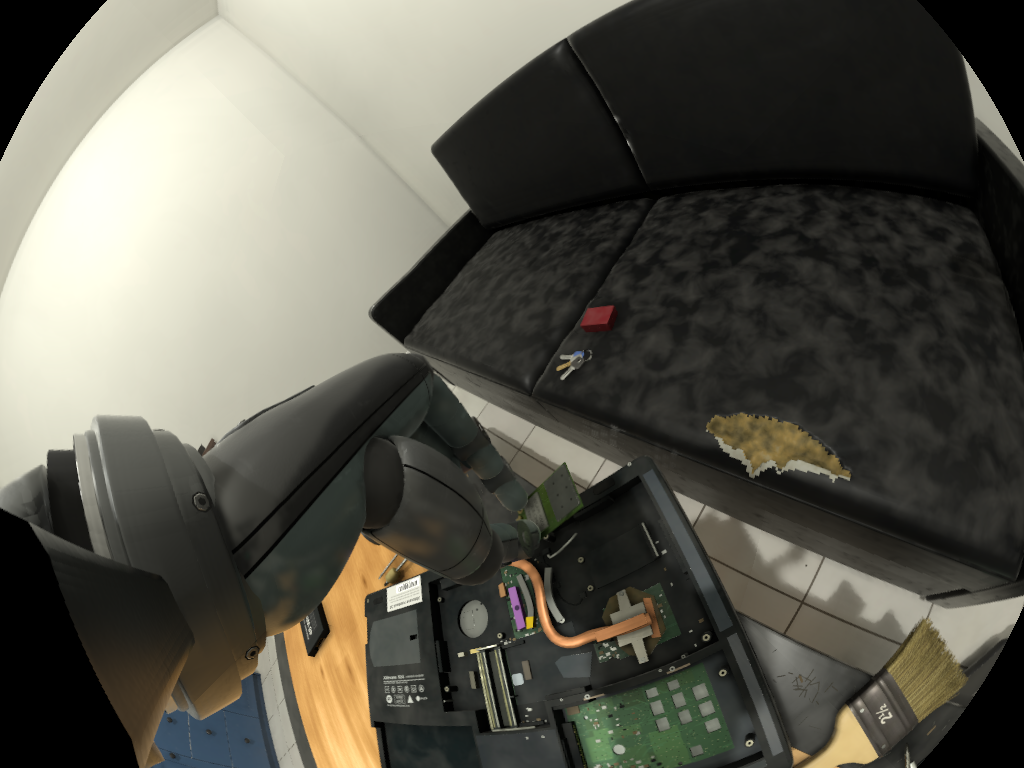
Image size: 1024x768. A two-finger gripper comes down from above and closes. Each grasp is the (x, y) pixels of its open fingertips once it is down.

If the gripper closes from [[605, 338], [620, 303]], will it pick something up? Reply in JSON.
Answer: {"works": true}

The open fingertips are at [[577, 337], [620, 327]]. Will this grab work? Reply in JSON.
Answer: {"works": false, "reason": "slips"}

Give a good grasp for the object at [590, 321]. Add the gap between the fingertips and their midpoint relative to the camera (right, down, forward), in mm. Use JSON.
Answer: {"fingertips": [[578, 330], [621, 319]], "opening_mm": 85, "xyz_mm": [154, -104, 575]}

